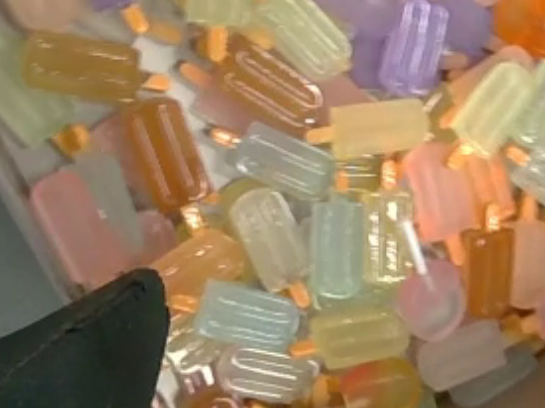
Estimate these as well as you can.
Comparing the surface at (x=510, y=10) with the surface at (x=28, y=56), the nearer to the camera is the surface at (x=28, y=56).
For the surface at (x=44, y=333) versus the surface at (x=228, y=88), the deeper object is the surface at (x=228, y=88).
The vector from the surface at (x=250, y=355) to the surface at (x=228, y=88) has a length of 72 mm.
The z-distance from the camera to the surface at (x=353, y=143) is 211 mm.
